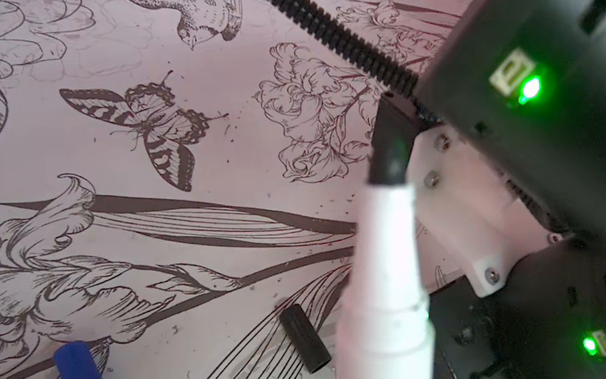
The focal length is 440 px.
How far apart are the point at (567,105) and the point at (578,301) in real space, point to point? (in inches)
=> 2.7
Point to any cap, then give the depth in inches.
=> (304,340), 9.1 inches
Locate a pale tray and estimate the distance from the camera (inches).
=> Not in view.
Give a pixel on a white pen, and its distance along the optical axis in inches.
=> (383,375), 2.1 inches
